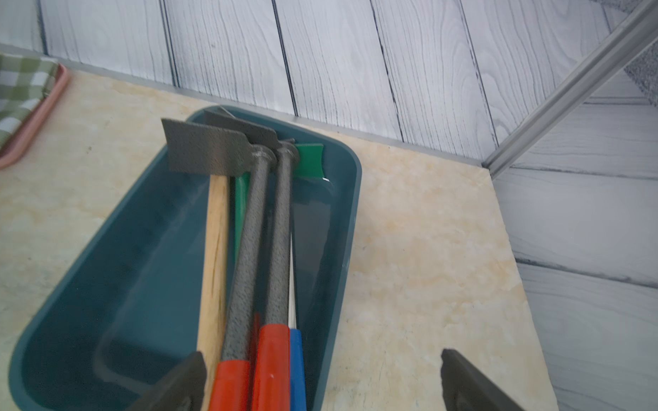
Measured in 3D, the distance from the grey shaft at [247, 232] to the spot at pixel [233, 18] is 13.5 in.
Measured in 3D, the distance from the spot at pixel [507, 363] to the spot at pixel [514, 381] is 0.8 in.
Measured in 3D, the distance from the spot at pixel [212, 121] to the spot at pixel [285, 390] is 10.6 in.
Measured in 3D, the distance from the spot at pixel [606, 257] to the spot at pixel [561, 275] is 2.4 in.
